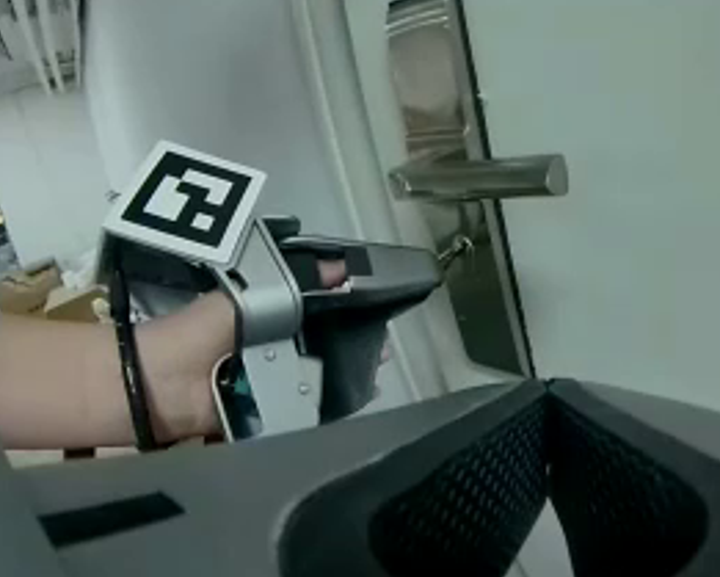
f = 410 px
What distance is the spot at pixel 362,338 from the camera at? Report lengths in inches.
It's 10.9 inches away.

Judging from the image, how far is the spot at pixel 362,338 from the spot at pixel 611,86? Report lengths in inches.
About 8.4 inches.

Say the depth of the spot at pixel 660,216. Report lengths in inches.
Depth: 7.6 inches.

